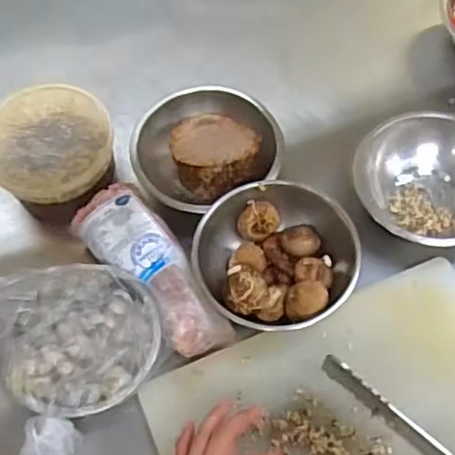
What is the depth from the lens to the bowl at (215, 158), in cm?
74.7
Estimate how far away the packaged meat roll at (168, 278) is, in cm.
66.7
